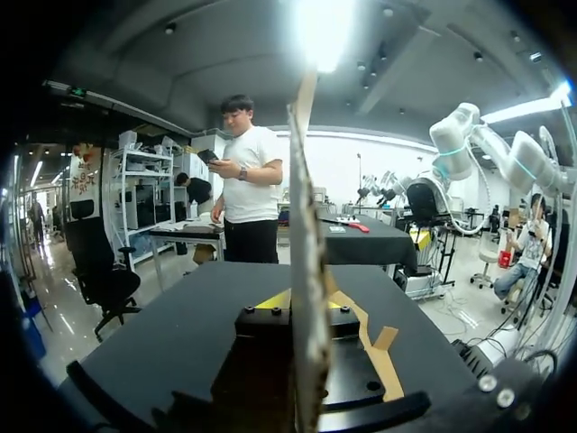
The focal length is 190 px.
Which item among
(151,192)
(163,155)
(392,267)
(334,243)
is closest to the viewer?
(334,243)

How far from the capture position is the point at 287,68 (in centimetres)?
253.9

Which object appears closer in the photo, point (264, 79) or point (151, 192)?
point (151, 192)

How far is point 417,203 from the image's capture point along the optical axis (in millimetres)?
370

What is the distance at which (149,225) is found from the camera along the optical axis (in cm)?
225.8

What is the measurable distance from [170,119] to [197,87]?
880 mm

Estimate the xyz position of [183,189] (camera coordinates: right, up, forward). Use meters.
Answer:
(-2.246, 0.654, 3.240)

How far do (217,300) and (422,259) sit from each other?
6.377 ft

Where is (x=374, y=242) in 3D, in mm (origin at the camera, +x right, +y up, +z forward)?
(483, -120, 1109)

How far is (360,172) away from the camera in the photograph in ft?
14.29

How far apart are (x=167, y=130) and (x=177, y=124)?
0.915ft

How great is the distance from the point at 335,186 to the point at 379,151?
1579 mm

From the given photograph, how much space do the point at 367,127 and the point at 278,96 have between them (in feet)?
7.43

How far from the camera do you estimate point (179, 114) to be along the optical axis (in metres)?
2.79

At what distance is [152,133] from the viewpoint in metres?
3.00

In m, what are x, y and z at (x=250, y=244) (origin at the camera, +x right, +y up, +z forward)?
(-0.255, -0.120, 1.010)

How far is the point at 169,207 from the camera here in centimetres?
288.7

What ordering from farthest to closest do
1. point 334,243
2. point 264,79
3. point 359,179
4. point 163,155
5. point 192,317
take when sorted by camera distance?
point 359,179
point 264,79
point 163,155
point 334,243
point 192,317

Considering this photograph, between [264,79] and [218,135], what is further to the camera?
[218,135]

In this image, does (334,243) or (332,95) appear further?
(332,95)

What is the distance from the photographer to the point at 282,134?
14.639 ft

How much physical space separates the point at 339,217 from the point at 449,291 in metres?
1.57

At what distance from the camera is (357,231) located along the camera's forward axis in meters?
1.29
